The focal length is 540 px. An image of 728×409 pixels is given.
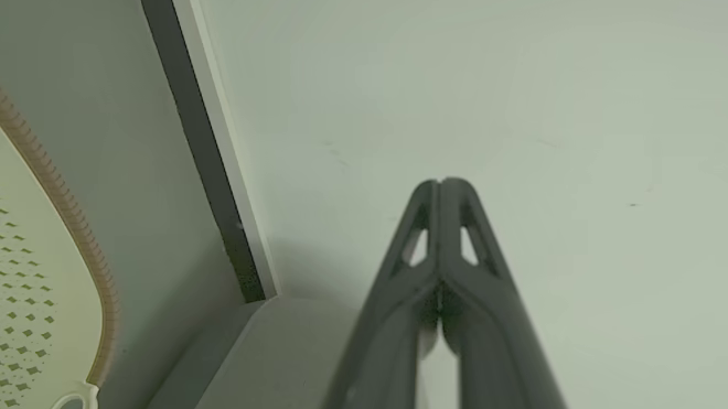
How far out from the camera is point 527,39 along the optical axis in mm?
447

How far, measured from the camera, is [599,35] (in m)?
0.426

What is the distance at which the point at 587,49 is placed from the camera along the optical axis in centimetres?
43.5

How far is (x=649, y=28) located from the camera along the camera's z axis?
1.343 feet
